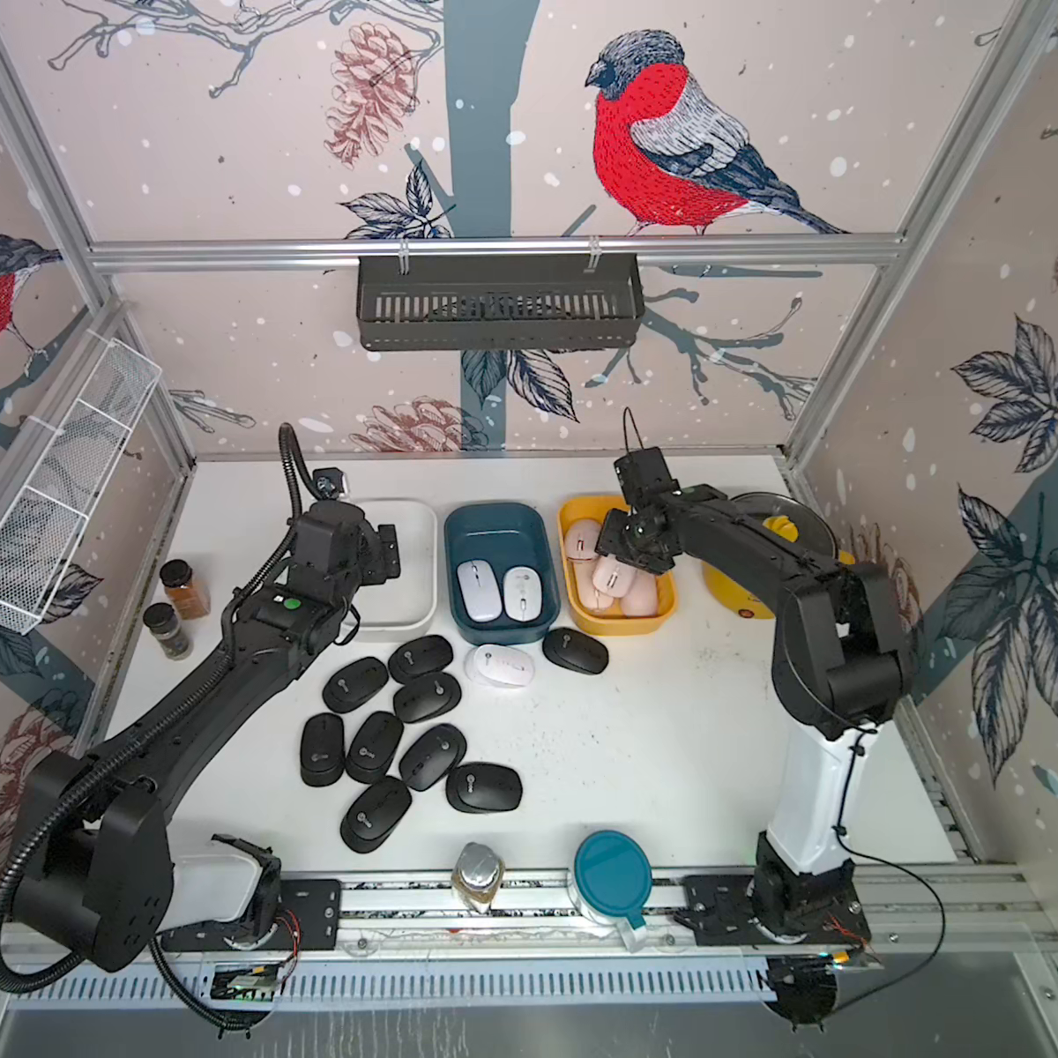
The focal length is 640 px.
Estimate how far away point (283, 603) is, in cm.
60.9
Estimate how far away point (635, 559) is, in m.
0.905
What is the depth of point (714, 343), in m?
1.104
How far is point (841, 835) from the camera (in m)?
0.612
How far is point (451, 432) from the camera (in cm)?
124.9
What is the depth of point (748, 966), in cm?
71.6
